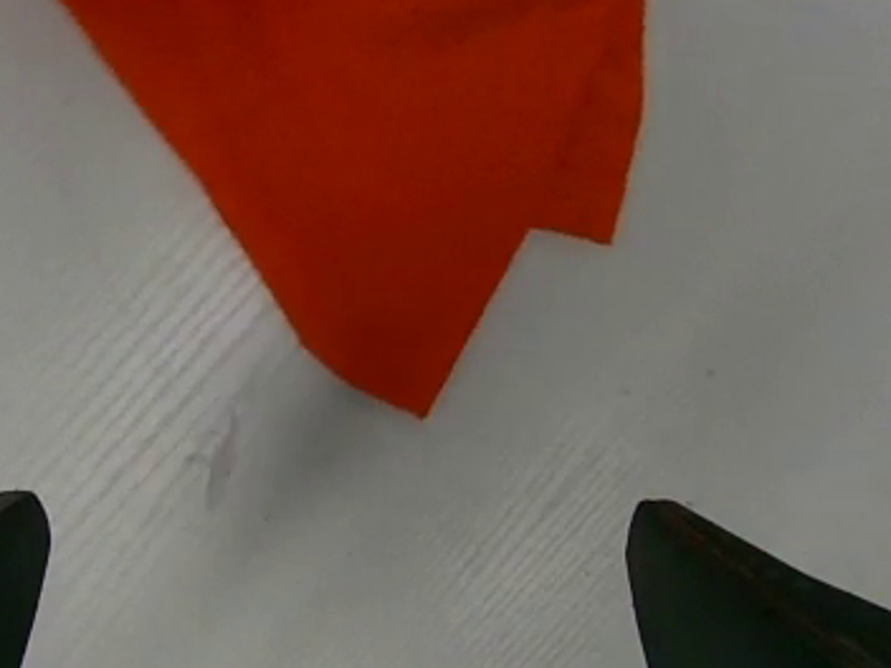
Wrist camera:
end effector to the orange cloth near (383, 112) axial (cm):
15
